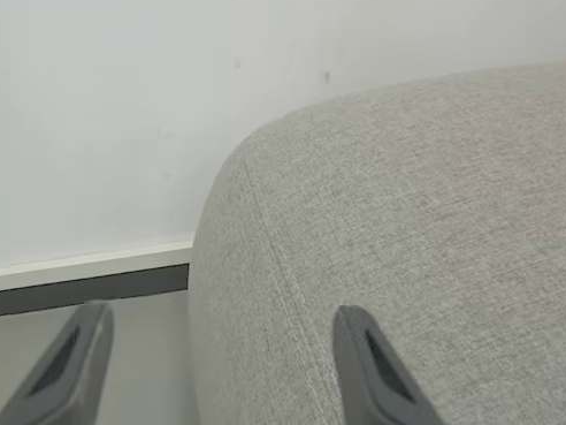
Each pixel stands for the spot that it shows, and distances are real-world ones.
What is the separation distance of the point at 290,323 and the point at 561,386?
0.095m

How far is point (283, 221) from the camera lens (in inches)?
10.28

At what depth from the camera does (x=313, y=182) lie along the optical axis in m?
0.272

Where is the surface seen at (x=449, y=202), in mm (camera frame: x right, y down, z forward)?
(66, -4, 234)

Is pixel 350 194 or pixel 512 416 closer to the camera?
pixel 512 416

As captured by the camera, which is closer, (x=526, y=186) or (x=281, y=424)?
(x=281, y=424)

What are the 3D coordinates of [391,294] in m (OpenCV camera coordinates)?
(0.038, 0.029, 0.203)

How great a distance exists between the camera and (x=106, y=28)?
1.712 feet

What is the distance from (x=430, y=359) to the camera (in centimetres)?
17.7

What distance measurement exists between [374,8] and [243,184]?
0.338m

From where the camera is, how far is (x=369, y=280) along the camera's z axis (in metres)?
0.212

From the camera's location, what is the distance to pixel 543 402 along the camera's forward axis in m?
0.158

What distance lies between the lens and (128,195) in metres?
0.616

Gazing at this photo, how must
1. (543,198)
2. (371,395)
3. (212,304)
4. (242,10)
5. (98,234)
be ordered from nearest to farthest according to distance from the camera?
(371,395) < (543,198) < (212,304) < (242,10) < (98,234)

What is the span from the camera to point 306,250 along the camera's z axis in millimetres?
239

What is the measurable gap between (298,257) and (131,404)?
40.2cm

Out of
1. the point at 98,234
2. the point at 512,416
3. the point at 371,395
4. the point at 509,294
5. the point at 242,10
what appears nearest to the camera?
the point at 371,395

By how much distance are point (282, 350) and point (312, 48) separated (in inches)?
16.75

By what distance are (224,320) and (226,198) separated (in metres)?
0.080

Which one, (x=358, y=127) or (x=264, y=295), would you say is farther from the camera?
(x=358, y=127)

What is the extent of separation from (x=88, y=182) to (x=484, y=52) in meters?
0.439

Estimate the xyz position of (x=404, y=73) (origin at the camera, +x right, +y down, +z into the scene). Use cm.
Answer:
(12.3, -14.2, 61.6)

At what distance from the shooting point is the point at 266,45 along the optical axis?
1.859 feet
